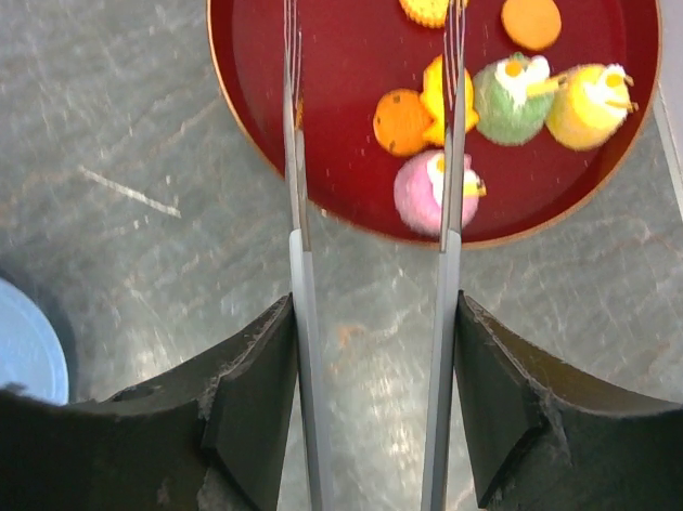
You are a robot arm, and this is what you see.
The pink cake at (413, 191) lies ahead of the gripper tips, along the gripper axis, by 13.2cm.
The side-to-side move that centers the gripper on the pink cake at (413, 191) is 2.1cm right.
